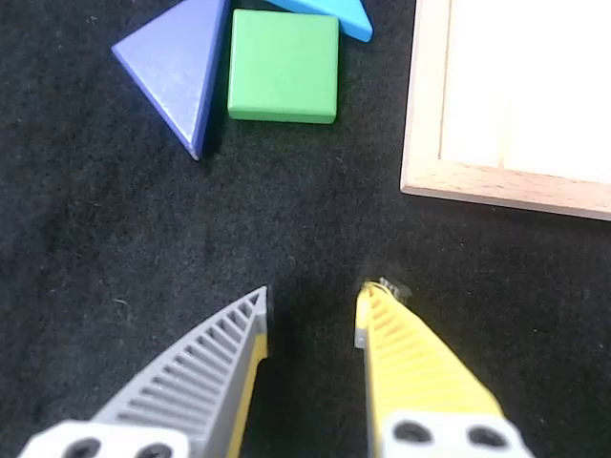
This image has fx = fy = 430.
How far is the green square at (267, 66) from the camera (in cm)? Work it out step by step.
Real size ≈ 3.5 cm
Endpoints: (229, 64), (337, 70)
Size in pixels = √((337 - 229)² + (70 - 64)²) = 108 px
Distance from the camera = focal length · real size / size in pixels = 430 · 3.5 / 108 = 13.9 cm
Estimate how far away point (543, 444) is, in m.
0.133
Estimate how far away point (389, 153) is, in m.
0.145
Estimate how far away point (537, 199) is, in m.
0.139
